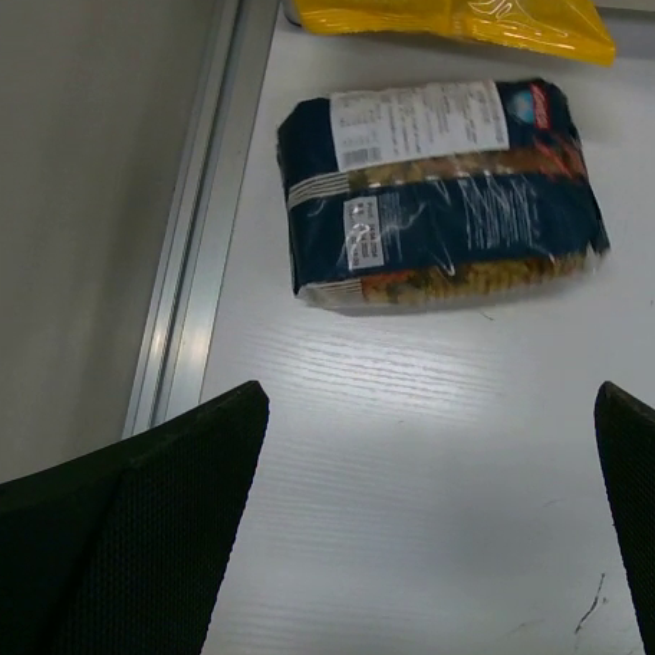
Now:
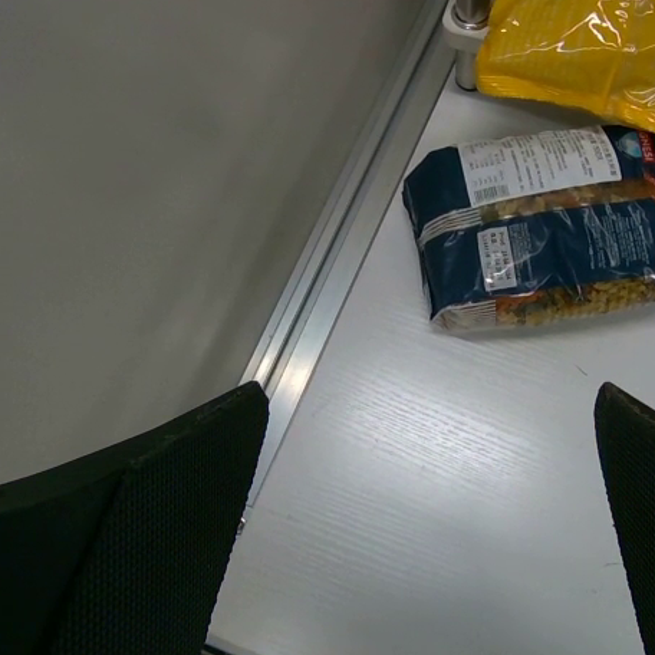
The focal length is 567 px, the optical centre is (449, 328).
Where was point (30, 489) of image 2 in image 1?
on the gripper
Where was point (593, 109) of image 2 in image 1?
[440, 31]
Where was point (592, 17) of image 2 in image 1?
out of view
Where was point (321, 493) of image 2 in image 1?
hidden
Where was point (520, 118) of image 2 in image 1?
[368, 49]
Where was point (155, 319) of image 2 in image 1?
[1, 366]
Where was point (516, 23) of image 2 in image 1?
out of view
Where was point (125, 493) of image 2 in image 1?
on the gripper
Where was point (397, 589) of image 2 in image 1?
[345, 581]
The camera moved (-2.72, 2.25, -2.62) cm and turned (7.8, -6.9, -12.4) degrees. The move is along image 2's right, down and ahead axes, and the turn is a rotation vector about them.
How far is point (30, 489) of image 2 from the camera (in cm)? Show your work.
In image 1: it moves with the camera, so can't triangulate
Depth by eye ≈ 8.1 cm
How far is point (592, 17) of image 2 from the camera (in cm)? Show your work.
In image 1: out of view, so can't triangulate
Depth by eye ≈ 33.1 cm
